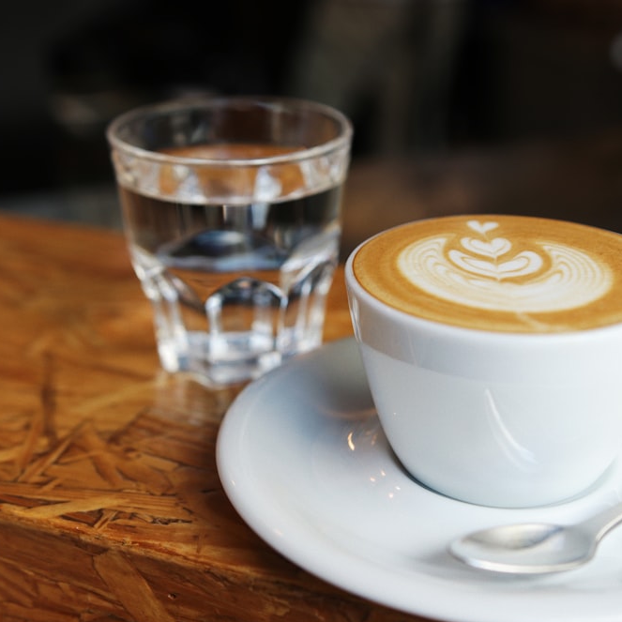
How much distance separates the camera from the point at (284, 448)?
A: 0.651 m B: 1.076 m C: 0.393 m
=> C: 0.393 m
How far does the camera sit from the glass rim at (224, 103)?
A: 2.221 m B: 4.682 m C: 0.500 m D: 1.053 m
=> C: 0.500 m
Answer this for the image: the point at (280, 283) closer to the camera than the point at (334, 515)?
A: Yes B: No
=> B: No
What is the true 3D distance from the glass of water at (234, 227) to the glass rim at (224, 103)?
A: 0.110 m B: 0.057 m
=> B: 0.057 m
